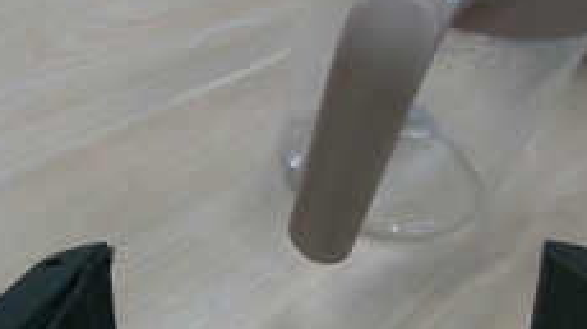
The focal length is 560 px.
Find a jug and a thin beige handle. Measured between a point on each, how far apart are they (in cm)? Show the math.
Jug: at (458, 11), depth ≈ 10.9 cm
Thin beige handle: at (399, 21), depth ≈ 10.2 cm
Offset in the image plane ≈ 1.4 cm
Depth offset = 10.9 - 10.2 = 0.7 cm
Distance = √(offset in the image plane² + depth offset²) = √(1.4² + 0.7²) = 1.6 cm
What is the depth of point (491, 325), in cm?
16.8
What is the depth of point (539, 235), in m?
0.194
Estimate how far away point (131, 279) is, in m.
0.160
